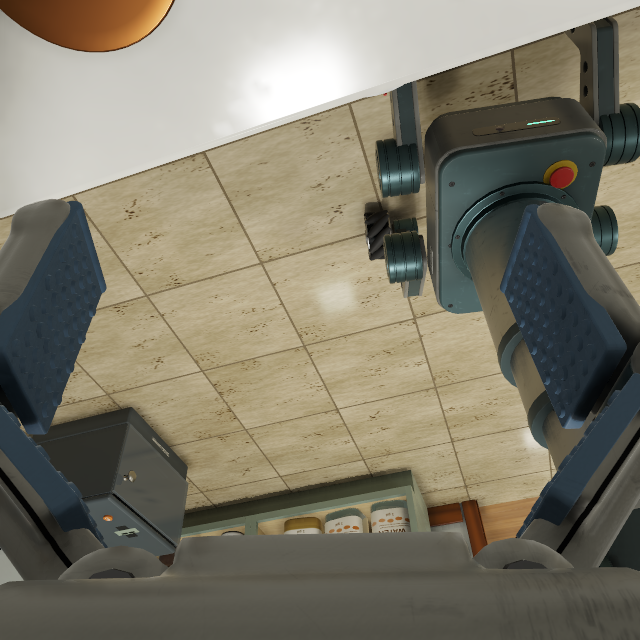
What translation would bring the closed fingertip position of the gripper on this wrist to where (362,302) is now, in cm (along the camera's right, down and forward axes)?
(11.6, -2.9, 139.9)

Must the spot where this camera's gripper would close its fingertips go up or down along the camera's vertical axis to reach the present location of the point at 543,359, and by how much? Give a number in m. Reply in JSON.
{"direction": "down", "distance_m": 0.026}

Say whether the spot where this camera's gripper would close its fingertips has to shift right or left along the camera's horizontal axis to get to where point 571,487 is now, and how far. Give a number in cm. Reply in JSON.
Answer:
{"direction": "right", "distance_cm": 3.7}

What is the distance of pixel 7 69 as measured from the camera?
0.263 meters

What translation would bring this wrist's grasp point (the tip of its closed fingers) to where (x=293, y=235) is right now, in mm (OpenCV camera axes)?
(-60, -183, 1239)

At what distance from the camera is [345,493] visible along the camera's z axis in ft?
7.057

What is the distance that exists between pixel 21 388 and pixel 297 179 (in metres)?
1.213

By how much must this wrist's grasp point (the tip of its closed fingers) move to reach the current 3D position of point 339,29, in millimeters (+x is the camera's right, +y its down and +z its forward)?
(12, -110, 120)

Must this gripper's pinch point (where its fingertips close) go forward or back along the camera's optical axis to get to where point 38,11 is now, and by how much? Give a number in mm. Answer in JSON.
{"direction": "forward", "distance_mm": 72}

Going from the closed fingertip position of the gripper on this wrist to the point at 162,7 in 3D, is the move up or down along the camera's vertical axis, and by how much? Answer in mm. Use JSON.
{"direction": "up", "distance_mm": 94}

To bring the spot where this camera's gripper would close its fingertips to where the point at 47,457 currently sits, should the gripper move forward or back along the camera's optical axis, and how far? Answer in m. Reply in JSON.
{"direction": "back", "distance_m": 0.053}

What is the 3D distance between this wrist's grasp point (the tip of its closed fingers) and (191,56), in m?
0.171

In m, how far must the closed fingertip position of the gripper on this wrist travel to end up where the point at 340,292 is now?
1.374

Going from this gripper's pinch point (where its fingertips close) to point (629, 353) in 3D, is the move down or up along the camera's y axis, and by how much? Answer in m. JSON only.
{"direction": "down", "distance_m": 0.024}

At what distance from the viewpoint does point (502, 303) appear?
0.744 m

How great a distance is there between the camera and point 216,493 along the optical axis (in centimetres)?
221.3

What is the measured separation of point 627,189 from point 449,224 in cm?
67.7

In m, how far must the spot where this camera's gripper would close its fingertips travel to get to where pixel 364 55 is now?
0.166

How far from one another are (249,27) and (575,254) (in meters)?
0.198

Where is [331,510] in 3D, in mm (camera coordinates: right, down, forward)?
(41, 684, 2081)
